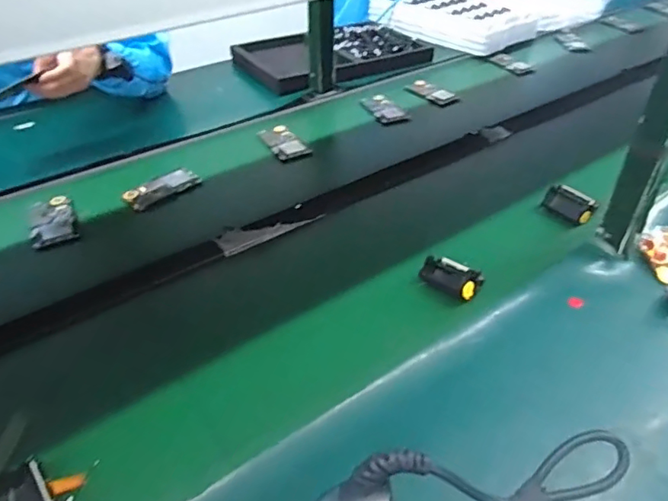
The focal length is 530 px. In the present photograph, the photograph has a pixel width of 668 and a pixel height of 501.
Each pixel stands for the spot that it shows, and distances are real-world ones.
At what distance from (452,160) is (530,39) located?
27.83 inches

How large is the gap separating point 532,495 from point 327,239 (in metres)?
0.578

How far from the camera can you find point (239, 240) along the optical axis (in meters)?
0.778

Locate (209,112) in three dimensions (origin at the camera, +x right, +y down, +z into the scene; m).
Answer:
(-0.297, -0.328, 1.256)

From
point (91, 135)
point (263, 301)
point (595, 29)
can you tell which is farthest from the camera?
point (595, 29)

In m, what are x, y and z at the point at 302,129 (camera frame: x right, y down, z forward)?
(-0.067, -0.260, 1.132)

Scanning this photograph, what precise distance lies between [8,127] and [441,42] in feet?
3.346

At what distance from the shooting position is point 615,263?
0.729 meters

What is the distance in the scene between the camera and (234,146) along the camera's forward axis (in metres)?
1.088

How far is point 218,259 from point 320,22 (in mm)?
584

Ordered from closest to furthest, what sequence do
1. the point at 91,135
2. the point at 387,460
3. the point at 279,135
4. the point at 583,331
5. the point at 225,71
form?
1. the point at 387,460
2. the point at 583,331
3. the point at 279,135
4. the point at 91,135
5. the point at 225,71

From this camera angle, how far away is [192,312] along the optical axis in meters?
0.735

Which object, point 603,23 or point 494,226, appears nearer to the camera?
point 494,226

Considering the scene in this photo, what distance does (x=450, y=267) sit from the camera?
0.713m

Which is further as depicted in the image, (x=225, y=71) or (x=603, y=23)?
(x=603, y=23)

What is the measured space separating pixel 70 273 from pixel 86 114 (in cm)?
47.7

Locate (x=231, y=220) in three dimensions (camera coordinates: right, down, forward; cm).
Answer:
(-17.2, -5.1, 89.1)

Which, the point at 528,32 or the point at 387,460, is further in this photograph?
the point at 528,32

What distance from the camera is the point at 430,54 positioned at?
1315 mm

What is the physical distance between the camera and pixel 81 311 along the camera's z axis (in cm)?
68.4

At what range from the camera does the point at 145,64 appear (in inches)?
42.08

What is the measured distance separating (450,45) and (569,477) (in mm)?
1129

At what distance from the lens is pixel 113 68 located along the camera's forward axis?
954mm
